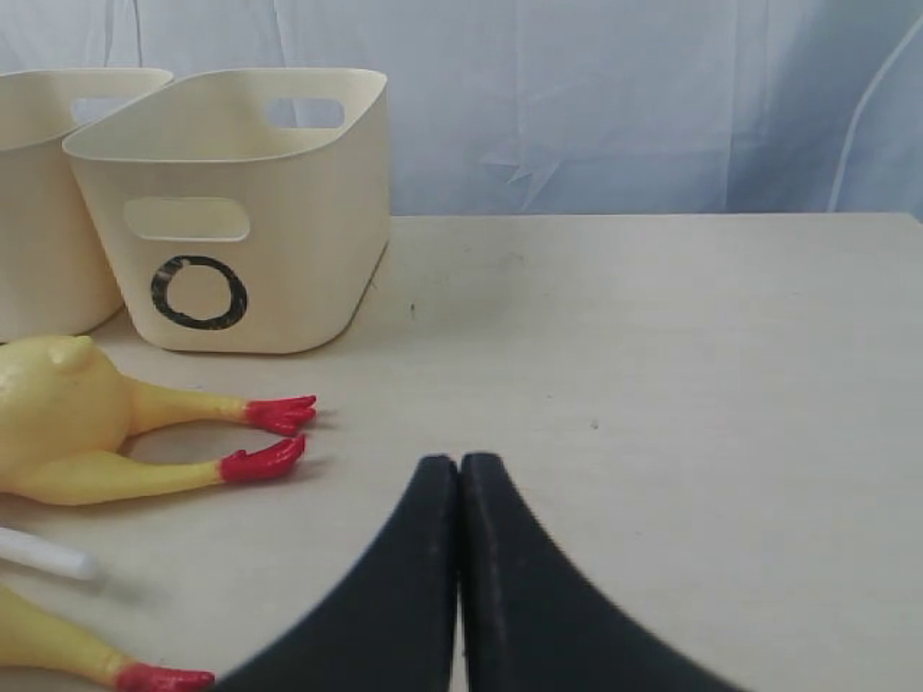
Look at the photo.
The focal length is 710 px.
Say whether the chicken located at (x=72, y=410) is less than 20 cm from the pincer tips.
no

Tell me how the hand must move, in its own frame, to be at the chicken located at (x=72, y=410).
19.3 cm to the left, 10.0 cm down and 22.5 cm forward

